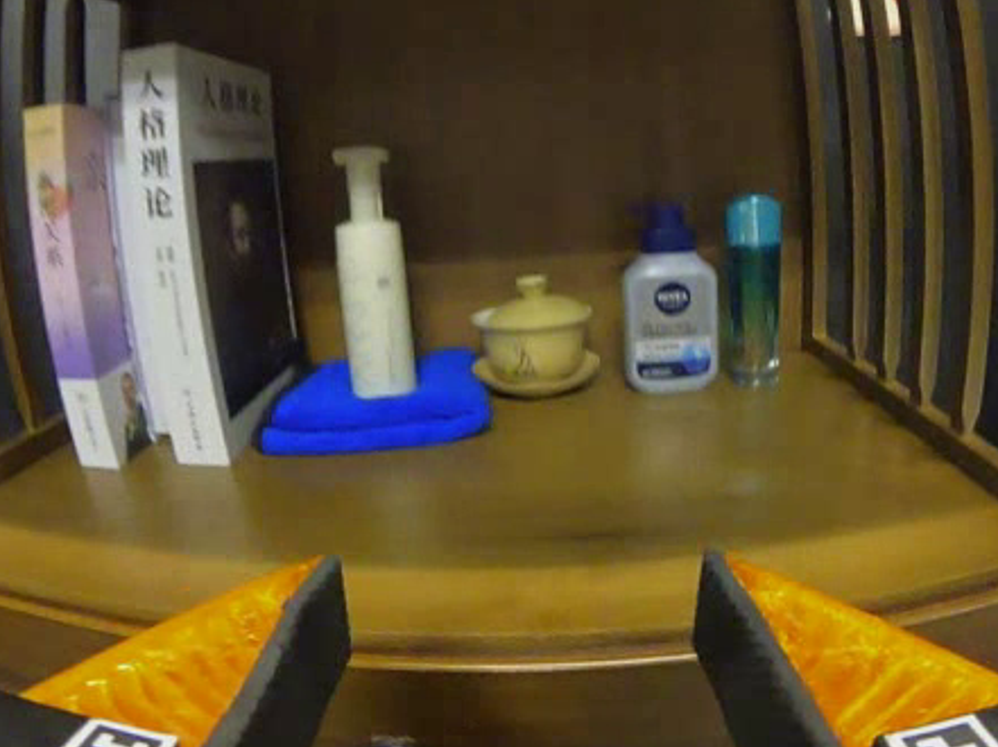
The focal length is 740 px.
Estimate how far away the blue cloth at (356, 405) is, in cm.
44.3
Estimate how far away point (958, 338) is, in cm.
34.3
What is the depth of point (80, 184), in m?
0.360
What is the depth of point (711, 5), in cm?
52.9
